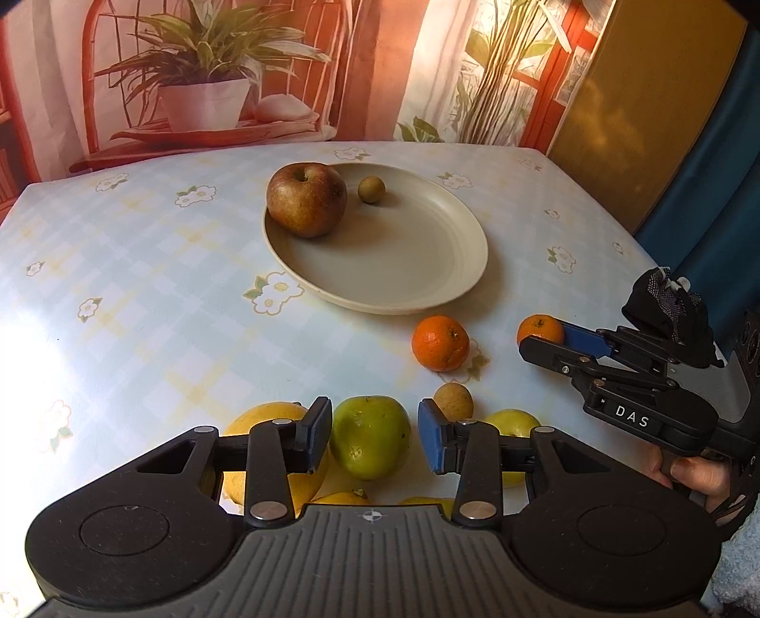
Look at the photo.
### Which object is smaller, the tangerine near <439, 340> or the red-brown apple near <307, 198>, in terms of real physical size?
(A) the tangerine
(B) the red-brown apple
(A) the tangerine

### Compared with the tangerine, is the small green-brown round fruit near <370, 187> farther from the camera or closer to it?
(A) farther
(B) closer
(A) farther

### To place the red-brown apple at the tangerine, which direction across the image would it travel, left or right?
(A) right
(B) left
(A) right

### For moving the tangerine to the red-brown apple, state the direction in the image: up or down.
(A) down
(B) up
(B) up

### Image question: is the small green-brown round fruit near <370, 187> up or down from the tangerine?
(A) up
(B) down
(A) up

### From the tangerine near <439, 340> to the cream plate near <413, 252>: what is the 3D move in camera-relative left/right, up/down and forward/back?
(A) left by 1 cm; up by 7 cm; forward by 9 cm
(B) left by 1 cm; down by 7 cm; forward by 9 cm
(A) left by 1 cm; up by 7 cm; forward by 9 cm

